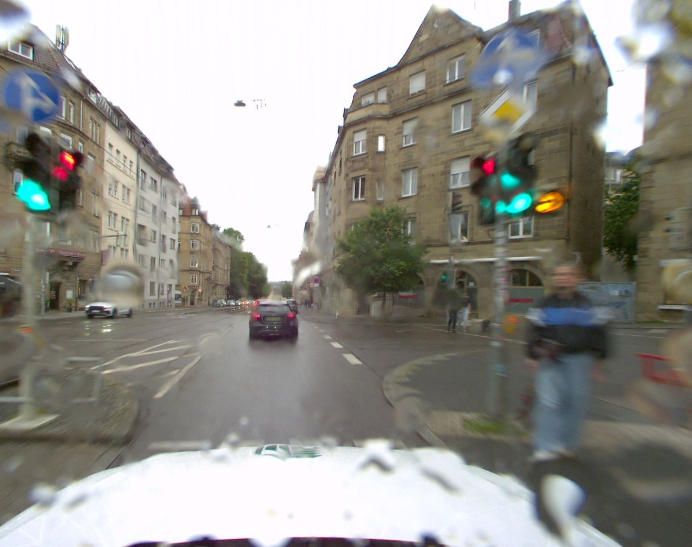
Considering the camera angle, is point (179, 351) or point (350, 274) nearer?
point (179, 351)

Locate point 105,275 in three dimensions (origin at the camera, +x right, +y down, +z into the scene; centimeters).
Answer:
(-2447, 18, 3724)

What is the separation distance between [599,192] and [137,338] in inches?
1197

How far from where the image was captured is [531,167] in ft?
14.5

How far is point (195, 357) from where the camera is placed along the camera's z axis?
9.24 meters

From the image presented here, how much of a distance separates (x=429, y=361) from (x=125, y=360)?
6.84 meters

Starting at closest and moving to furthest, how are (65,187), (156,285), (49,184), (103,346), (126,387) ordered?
(49,184) < (65,187) < (126,387) < (103,346) < (156,285)

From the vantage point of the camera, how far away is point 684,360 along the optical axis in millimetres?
4802

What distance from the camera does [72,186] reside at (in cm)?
416

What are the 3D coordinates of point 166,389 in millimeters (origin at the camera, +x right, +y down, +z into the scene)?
(-2902, 1857, 5980)

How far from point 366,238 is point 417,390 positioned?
17.5 m

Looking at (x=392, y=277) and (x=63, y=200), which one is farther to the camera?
(x=392, y=277)

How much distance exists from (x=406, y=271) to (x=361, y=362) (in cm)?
1543

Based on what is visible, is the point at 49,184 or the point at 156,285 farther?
the point at 156,285

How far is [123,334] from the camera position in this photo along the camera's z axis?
47.0 feet

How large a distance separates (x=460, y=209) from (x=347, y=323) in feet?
33.9

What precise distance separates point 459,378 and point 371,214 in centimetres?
1857

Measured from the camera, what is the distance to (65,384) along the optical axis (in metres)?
5.57

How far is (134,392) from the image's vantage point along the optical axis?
5.33 metres

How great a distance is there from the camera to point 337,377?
7.21 metres

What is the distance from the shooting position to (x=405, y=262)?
75.3 ft

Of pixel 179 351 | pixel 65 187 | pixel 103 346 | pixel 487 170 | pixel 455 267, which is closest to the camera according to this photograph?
pixel 65 187

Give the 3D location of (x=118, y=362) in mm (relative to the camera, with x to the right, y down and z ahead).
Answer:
(-5224, 2014, 8353)
